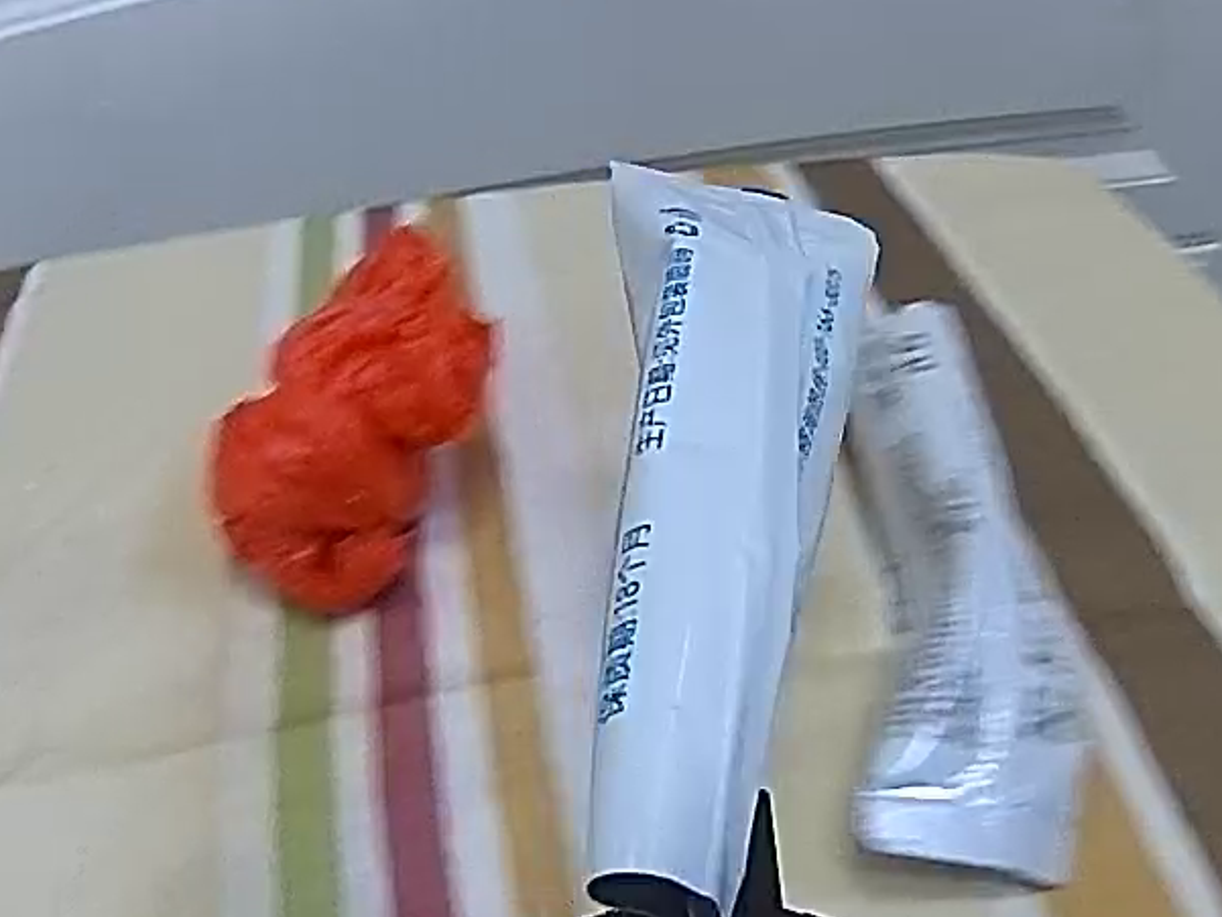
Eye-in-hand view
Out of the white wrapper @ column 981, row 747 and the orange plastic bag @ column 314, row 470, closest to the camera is the white wrapper.
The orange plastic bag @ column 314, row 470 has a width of 1.6 in.
